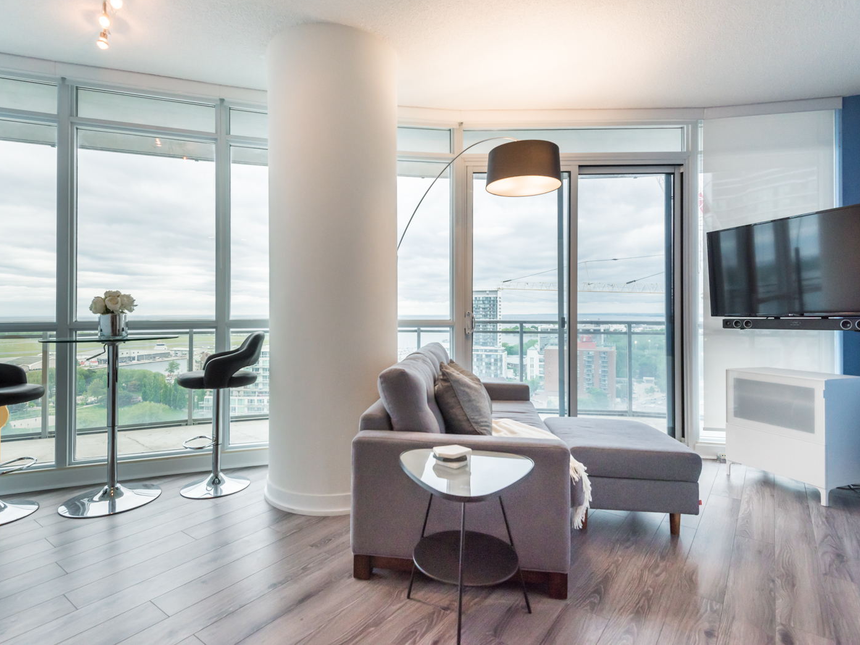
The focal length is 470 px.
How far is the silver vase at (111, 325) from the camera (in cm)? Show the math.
Edge pixels: (98, 327), (127, 327)
True size ≈ 17.2 cm
Apparent size = 127 - 98 = 29 px
Distance = focal length · true size / apparent size = 470 · 17.2 / 29 = 278.8 cm
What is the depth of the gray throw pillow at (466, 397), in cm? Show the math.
Edge pixels: (452, 359), (452, 433)
True size ≈ 35.9 cm
Apparent size = 433 - 359 = 74 px
Distance = focal length · true size / apparent size = 470 · 35.9 / 74 = 228.0 cm
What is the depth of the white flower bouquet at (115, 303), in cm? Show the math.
Edge pixels: (89, 307), (135, 305)
True size ≈ 26.8 cm
Apparent size = √((135 - 89)² + (307 - 305)²) = 46 px
Distance = focal length · true size / apparent size = 470 · 26.8 / 46 = 273.8 cm
